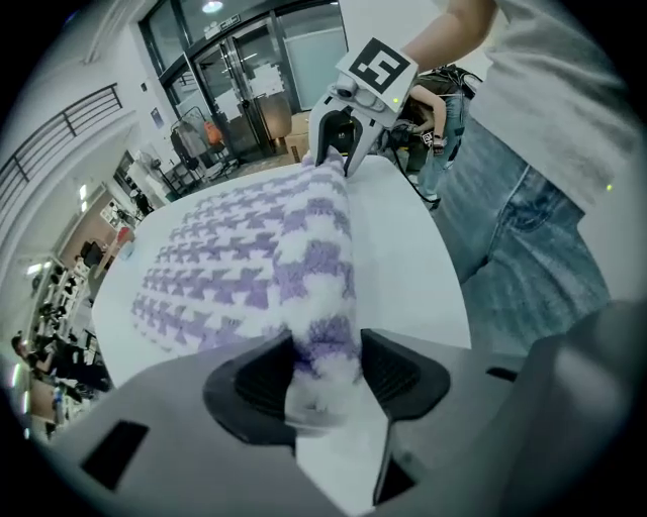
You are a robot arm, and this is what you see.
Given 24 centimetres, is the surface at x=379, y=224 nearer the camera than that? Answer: Yes.
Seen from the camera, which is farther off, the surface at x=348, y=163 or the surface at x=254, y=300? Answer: surface at x=348, y=163
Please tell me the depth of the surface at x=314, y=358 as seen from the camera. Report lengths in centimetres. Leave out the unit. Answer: 8.9
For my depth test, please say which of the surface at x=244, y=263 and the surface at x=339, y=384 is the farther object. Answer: surface at x=244, y=263
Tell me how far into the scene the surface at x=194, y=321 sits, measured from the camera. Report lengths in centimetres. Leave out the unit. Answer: 11.9
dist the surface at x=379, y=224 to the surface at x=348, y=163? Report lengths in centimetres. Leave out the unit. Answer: 12.2
